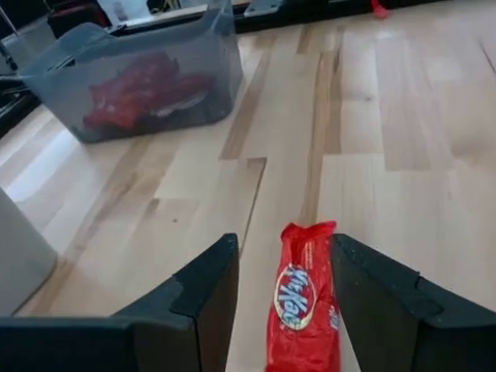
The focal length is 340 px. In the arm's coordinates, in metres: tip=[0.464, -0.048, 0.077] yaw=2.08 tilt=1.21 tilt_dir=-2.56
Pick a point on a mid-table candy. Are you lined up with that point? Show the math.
Mid-table candy: pixel (301, 295)
Going straight down, the gripper lands at: (305, 336)
Gap right in the image ≈ 0.000 m
Gap up in the image ≈ 0.020 m
Image right, in the arm's axes = (cos(yaw), sin(yaw)) = (cos(2.08), sin(2.08)) = (-0.487, 0.873)
Image up, in the arm's axes = (-sin(yaw), cos(yaw)) = (-0.873, -0.487)
Move = gap right × image right + gap up × image up = 0.000 × (-0.487, 0.873) + 0.020 × (-0.873, -0.487) = (-0.017, -0.010) m
New position = tip + move = (0.464, -0.048) + (-0.017, -0.010) = (0.447, -0.058) m
Distance to move = √((-0.017)² + (-0.010)²) = 0.01972 m
Lined up (within 0.02 m)? 0.01972 < 0.02, so yes
